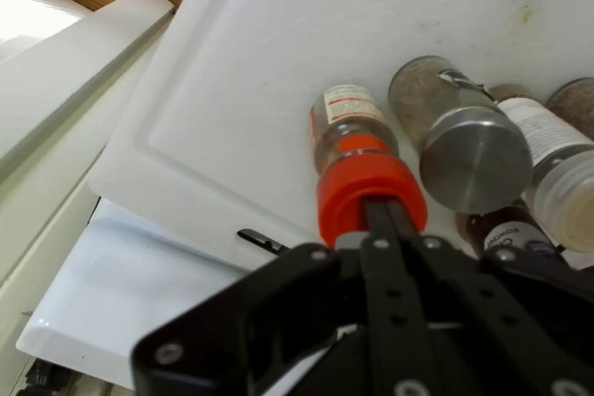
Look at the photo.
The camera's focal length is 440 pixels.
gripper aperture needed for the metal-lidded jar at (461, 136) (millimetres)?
Around 37mm.
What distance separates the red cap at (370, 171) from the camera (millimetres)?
Around 168mm.
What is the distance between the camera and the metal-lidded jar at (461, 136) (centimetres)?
Around 17.7cm.
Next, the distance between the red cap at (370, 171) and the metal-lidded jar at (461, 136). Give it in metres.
Around 0.041m.
